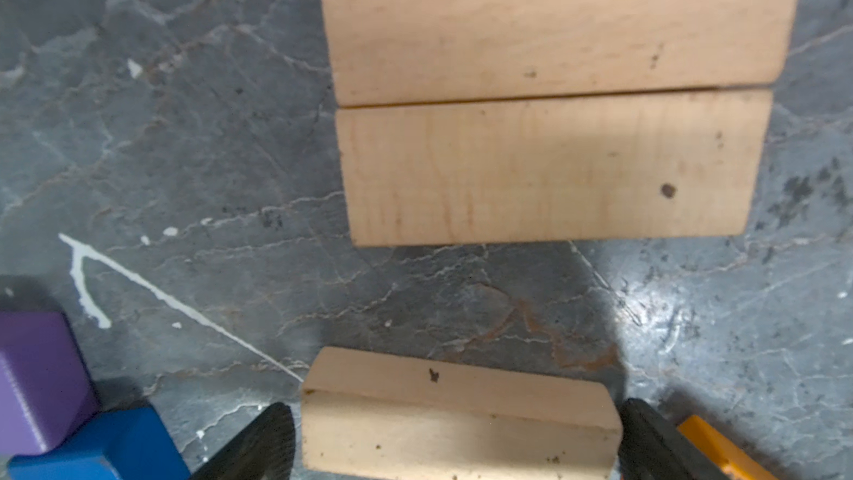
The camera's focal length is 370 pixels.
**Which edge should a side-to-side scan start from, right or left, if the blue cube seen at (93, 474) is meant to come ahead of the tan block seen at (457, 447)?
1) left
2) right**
1) left

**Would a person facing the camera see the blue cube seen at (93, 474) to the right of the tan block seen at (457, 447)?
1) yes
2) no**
1) yes

